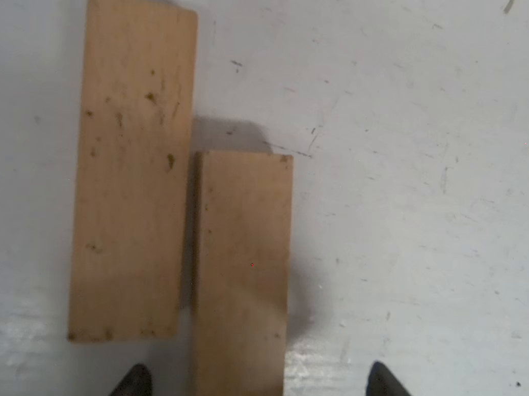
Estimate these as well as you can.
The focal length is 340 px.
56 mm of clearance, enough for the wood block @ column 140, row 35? yes
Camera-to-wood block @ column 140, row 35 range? Somewhere near 78 mm.
